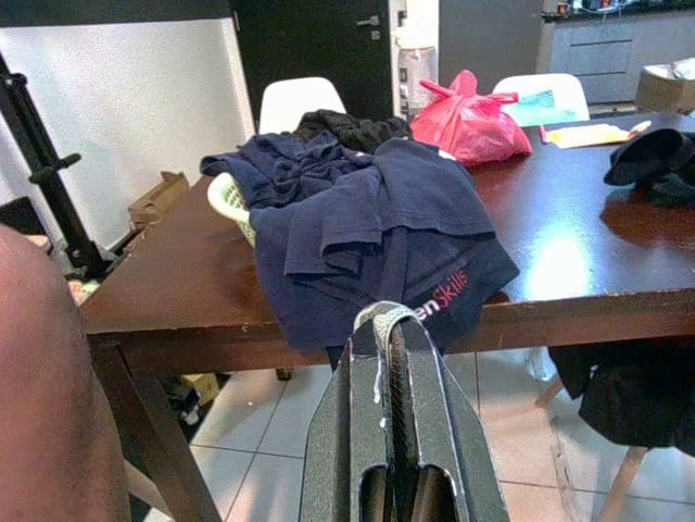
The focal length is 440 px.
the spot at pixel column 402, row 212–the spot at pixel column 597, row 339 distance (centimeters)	26.5
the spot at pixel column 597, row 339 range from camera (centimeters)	46.2
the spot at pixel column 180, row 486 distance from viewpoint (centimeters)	60.5
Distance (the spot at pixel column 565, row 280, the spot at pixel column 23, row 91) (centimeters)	166.6
